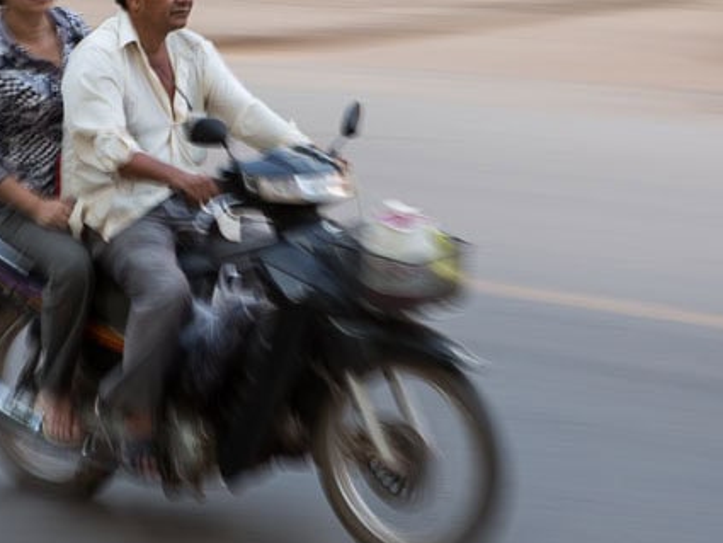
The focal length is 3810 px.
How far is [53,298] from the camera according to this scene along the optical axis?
9.92 meters

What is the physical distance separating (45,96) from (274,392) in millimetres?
1228

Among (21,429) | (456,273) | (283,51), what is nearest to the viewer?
(456,273)

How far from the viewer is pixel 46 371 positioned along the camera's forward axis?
1021cm

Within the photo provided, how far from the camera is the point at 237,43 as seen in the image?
29.1 m

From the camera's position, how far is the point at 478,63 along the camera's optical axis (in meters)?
27.4

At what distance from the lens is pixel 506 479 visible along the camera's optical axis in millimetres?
9154

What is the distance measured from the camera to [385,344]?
30.1 ft

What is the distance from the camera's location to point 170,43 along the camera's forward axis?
10.0 m

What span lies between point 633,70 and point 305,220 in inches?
691

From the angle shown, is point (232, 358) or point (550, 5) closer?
point (232, 358)

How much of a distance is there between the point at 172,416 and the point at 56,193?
2.80 ft

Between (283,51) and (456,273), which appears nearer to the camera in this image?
(456,273)

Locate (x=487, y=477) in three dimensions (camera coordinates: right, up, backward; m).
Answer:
(0.30, -0.49, -9.14)

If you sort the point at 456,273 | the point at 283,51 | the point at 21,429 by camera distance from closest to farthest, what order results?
1. the point at 456,273
2. the point at 21,429
3. the point at 283,51

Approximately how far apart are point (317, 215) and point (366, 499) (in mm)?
741

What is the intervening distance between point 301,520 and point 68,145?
1.21m

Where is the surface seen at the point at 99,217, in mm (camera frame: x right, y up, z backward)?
(-677, 141, -9841)

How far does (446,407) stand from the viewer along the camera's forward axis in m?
9.18

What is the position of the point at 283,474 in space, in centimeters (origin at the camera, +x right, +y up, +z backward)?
(-22, -58, -1088)

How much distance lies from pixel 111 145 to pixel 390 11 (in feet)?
74.6

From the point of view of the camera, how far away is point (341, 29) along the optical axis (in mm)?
30299

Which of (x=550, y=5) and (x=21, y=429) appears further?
(x=550, y=5)
